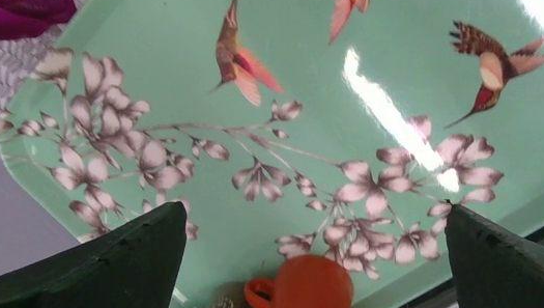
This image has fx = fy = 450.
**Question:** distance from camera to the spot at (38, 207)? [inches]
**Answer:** approximately 16.1 in

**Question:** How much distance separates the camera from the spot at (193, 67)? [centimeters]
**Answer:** approximately 31.6 cm

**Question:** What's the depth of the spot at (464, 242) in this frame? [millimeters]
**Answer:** approximately 122 mm

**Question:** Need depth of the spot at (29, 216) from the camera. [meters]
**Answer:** approximately 0.415 m

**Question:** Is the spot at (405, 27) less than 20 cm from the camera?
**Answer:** no

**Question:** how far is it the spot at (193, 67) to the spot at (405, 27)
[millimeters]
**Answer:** approximately 146 mm

